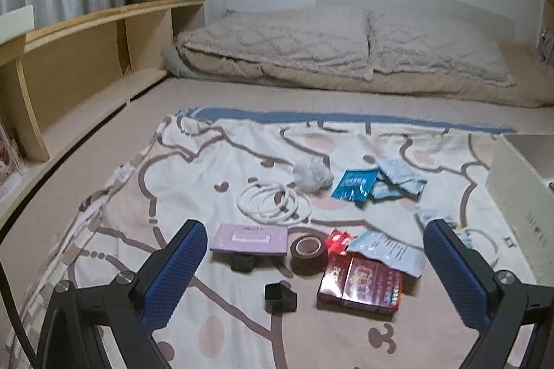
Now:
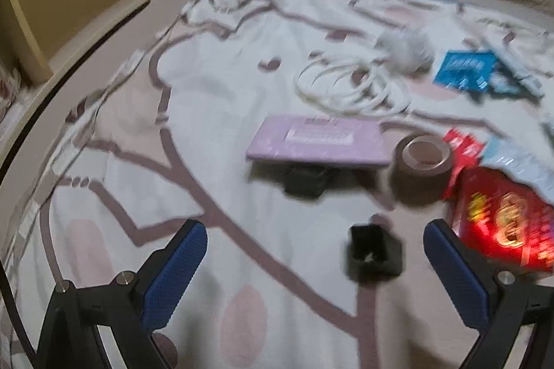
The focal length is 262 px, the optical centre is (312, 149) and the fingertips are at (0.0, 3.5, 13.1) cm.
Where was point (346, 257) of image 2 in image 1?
[265, 300]
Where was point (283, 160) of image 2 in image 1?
[229, 251]
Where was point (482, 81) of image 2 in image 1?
[363, 193]
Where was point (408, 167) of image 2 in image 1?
[298, 254]
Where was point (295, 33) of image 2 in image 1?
[239, 160]
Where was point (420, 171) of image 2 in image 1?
[305, 256]
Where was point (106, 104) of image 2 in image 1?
[110, 203]
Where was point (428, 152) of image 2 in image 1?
[310, 246]
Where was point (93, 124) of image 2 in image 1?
[101, 216]
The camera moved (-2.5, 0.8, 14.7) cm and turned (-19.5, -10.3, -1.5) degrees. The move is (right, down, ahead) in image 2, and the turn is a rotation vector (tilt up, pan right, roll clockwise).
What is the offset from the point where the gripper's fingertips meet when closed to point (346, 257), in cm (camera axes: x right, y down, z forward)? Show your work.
In image 1: (265, 300)
Lens distortion: too large to triangulate
Depth ≈ 14.2 cm
Right of the camera ≈ 2.0 cm
Down from the camera ≈ 6.3 cm
From the fingertips = (right, down, depth) - fingertips = (2.0, 6.3, 14.2) - (0.0, 3.5, 13.1) = (2.0, 2.8, 1.1) cm
Between the fingers? no
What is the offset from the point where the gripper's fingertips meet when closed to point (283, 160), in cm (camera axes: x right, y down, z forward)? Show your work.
In image 1: (229, 251)
Lens distortion: too large to triangulate
Depth ≈ 16.7 cm
Right of the camera = (x - centre x) × depth / focal length = (283 - 312) × 16.7 / 262 = -1.8 cm
Down from the camera = (y - centre y) × depth / focal length = (160 - 149) × 16.7 / 262 = 0.7 cm
From the fingertips = (right, down, depth) - fingertips = (-1.8, 0.7, 16.7) - (0.0, 3.5, 13.1) = (-1.8, -2.8, 3.6) cm
Between the fingers? no
